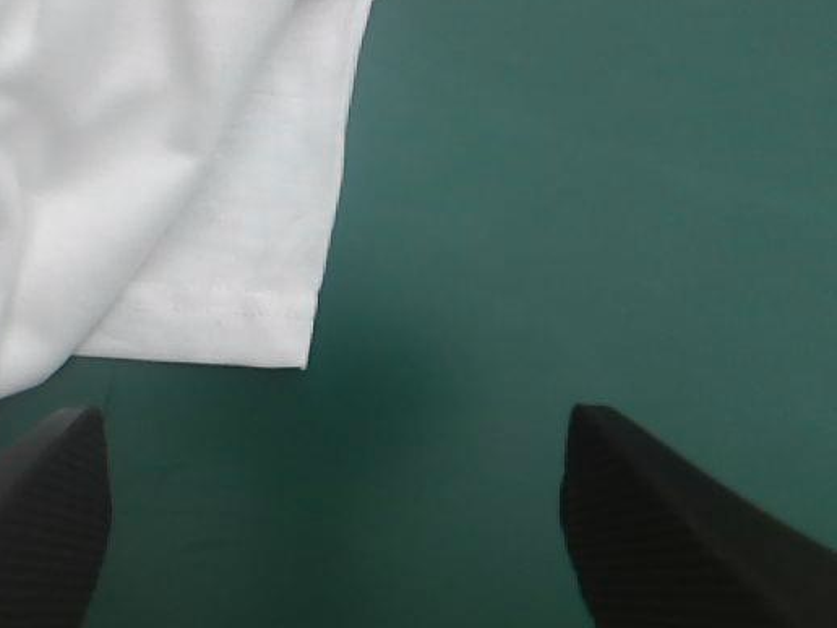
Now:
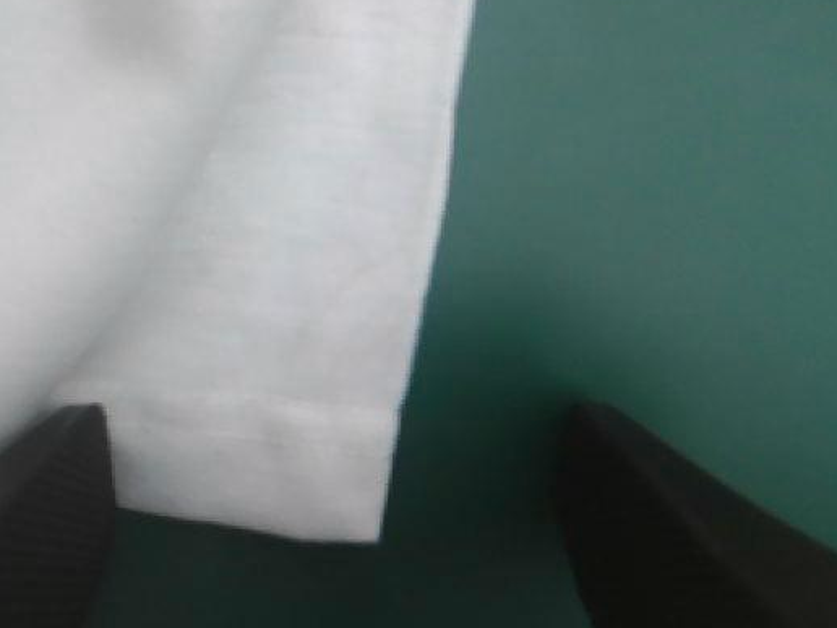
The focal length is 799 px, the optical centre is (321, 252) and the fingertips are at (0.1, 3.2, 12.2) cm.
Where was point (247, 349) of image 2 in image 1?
[235, 262]
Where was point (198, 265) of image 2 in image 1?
[210, 216]
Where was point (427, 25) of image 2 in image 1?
[329, 89]
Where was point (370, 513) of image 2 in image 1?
[301, 350]
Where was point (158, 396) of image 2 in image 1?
[184, 290]
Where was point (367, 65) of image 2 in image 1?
[298, 110]
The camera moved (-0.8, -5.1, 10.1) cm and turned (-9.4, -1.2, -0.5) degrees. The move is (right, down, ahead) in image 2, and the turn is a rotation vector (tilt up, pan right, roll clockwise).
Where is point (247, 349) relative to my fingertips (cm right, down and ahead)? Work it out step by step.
Same point in image 1: (235, 262)
Lens distortion: small
With the camera's turn undone = (235, 262) rotated by (9.4, 1.2, 0.5) degrees = (252, 129)
Parallax in y = 129 − 349 = -220 px
Pixels from centre = 129 − 252 = -123 px
Depth = (focal length × move down − pixels from centre × move ahead) ÷ parallax = (799 × (-5.1) − (-123) × 10.1) ÷ (-220) = (-4074.9 − (-1242.3)) ÷ (-220) = -2832.6 ÷ (-220) = 12.9 cm
Right of the camera = (x − centre x) × depth ÷ focal length = (247 − 321) × 12.9 ÷ 799 = -1.2 cm
Down from the camera = (y − centre y) × depth ÷ focal length = (349 − 252) × 12.9 ÷ 799 = 1.6 cm
Offset = (right, down, depth) − fingertips = (-1.2, 1.6, 12.9) − (0.1, 3.2, 12.2) = (-1.3, -1.6, 0.7) cm
Between the fingers? maybe
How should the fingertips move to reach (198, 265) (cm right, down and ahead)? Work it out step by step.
Same point in image 1: (210, 216)
Lens distortion: small
With the camera's turn undone = (210, 216) rotated by (9.4, 1.2, 0.5) degrees = (226, 82)
Parallax in y = 82 − 265 = -183 px
Pixels from centre = 82 − 252 = -170 px
Depth = (focal length × move down − pixels from centre × move ahead) ÷ parallax = (799 × (-5.1) − (-170) × 10.1) ÷ (-183) = (-4074.9 − (-1717)) ÷ (-183) = -2357.9 ÷ (-183) = 12.9 cm
Right of the camera = (x − centre x) × depth ÷ focal length = (198 − 321) × 12.9 ÷ 799 = -2.0 cm
Down from the camera = (y − centre y) × depth ÷ focal length = (265 − 252) × 12.9 ÷ 799 = 0.2 cm
Offset = (right, down, depth) − fingertips = (-2.0, 0.2, 12.9) − (0.1, 3.2, 12.2) = (-2.1, -3.0, 0.7) cm
Between the fingers? no
